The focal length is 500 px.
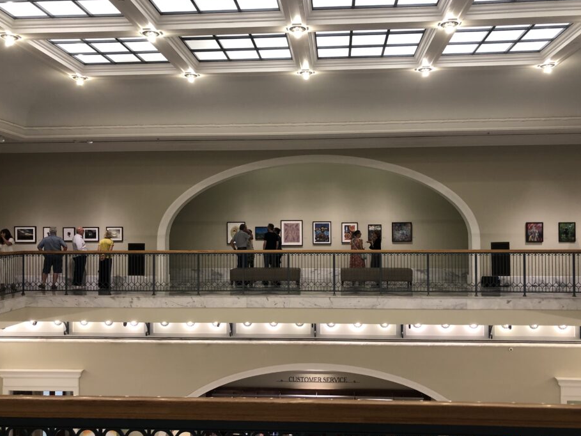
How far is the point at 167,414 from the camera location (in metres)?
2.43

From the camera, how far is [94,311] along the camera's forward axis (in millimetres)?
13573

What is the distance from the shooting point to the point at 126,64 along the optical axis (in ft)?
45.6

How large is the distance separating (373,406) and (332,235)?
17771 millimetres

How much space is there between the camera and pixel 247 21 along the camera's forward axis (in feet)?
35.2

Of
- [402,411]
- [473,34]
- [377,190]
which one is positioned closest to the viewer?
[402,411]

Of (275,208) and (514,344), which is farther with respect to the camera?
(275,208)

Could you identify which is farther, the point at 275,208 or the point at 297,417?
the point at 275,208

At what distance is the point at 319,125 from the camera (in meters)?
15.5

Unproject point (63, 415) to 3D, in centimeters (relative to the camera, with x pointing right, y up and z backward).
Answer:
(-111, -96, -246)

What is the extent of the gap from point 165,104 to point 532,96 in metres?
11.0

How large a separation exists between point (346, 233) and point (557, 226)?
7497mm

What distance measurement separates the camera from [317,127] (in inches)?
611

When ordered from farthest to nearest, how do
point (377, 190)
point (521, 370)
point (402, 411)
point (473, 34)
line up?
point (377, 190) → point (521, 370) → point (473, 34) → point (402, 411)

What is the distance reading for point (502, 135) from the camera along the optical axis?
632 inches

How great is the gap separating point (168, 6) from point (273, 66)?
365cm

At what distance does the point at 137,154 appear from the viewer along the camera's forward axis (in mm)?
18300

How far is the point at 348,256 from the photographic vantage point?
18340 mm

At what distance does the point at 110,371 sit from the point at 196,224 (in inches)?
287

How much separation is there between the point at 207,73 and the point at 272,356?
27.5 ft

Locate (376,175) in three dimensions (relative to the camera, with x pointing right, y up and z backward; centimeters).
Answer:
(348, 172, -2037)

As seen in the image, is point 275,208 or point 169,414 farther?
point 275,208

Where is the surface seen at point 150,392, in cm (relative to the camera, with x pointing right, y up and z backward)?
(-420, -524, -1507)
